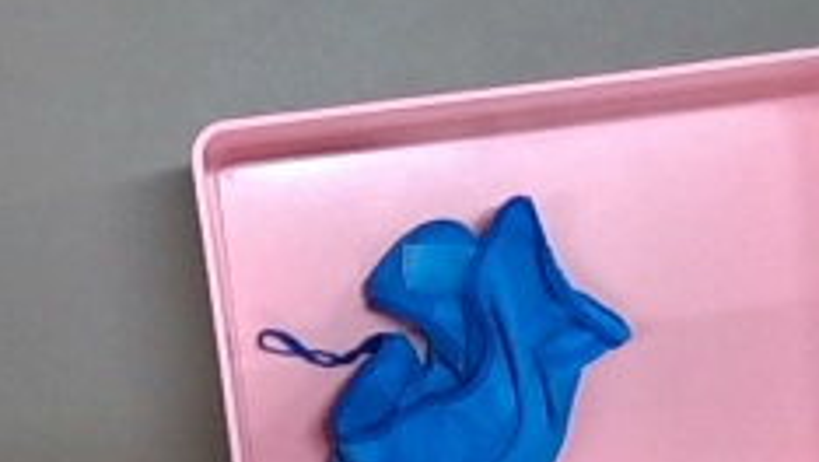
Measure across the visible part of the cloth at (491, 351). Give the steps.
True size ≈ 14.4 cm
Opposite edges: (331, 461), (583, 289)
Size in pixels = √((583 - 331)² + (461 - 289)²) = 305 px
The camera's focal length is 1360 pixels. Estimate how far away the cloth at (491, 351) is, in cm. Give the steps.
Distance = focal length × true size / size in pixels = 1360 × 14.4 / 305 = 64.2 cm
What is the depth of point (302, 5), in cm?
63.6
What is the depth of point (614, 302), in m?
0.658
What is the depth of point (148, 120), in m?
0.643
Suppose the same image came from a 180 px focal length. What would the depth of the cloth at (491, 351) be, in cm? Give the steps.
Distance = focal length × true size / size in pixels = 180 × 14.4 / 305 = 8.5 cm
